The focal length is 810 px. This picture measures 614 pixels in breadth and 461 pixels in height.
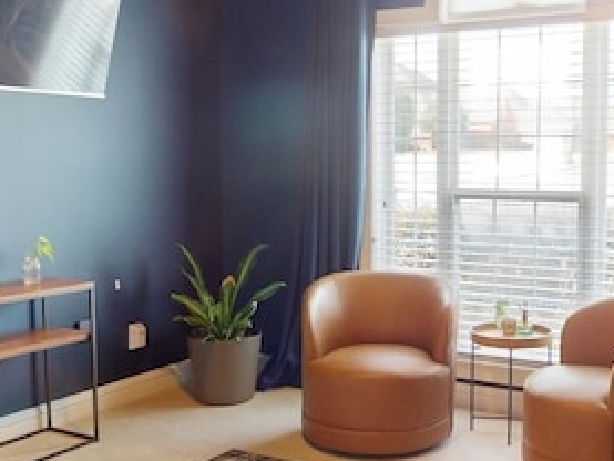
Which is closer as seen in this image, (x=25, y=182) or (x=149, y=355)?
(x=25, y=182)

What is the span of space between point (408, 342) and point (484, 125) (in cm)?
127

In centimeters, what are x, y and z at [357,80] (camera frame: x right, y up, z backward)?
(30, 86, -461)

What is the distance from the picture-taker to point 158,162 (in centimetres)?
494

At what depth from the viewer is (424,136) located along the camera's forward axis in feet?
15.1

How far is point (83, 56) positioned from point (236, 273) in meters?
1.87

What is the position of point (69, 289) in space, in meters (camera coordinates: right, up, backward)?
(-1.10, -0.27, -3.95)

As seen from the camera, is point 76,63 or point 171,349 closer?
point 76,63

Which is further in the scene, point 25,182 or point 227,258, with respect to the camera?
point 227,258

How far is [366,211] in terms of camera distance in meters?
4.74

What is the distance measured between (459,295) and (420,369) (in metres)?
0.93

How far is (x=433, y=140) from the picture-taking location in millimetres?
4571

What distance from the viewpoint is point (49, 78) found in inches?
151

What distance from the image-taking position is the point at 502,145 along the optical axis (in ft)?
14.2

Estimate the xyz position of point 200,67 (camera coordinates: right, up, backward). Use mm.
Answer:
(-654, 1027, -5169)

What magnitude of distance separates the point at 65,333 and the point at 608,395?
2517 mm

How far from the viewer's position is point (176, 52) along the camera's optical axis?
4.99m

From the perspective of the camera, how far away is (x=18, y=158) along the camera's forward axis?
415 cm

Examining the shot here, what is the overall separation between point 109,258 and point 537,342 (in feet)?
7.90

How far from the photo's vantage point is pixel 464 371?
447 centimetres

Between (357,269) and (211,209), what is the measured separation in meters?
1.15
